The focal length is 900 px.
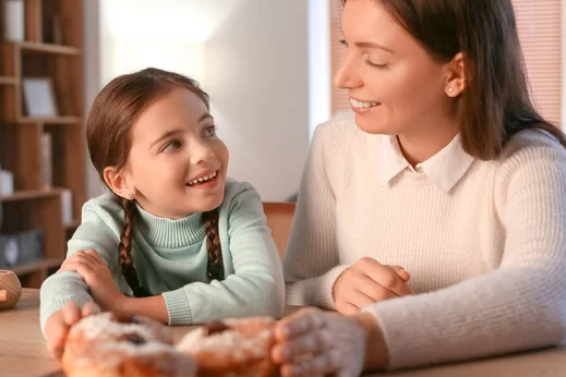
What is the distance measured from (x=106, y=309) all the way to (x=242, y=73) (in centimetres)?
422

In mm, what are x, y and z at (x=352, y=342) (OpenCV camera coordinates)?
(69, 153, 895)

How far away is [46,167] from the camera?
5045 mm

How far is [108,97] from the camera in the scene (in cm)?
147

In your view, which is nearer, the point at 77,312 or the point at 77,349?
the point at 77,349

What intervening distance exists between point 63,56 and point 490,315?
4714mm

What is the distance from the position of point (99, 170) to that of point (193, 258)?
243 millimetres

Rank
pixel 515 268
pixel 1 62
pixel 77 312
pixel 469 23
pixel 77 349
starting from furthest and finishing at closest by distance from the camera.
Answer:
pixel 1 62 → pixel 469 23 → pixel 515 268 → pixel 77 312 → pixel 77 349

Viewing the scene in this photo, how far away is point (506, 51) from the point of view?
1.40m

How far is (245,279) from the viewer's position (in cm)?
134

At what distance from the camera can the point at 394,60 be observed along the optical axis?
134cm

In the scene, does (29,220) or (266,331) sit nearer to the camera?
(266,331)

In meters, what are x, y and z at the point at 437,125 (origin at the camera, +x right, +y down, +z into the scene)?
(0.25, -0.10, 1.44)

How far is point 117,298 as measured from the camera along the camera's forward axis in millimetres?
1256

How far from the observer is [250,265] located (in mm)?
1373

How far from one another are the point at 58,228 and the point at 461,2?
13.6 feet

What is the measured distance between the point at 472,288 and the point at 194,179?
53 centimetres

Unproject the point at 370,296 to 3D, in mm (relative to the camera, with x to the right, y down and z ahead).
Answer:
(117, 146, 1213)

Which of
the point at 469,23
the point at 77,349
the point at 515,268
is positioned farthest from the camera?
the point at 469,23

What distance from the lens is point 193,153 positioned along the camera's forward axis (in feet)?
4.60

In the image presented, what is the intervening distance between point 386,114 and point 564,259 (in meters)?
0.36

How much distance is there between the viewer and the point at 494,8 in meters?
1.36

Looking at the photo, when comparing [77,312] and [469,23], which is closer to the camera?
[77,312]
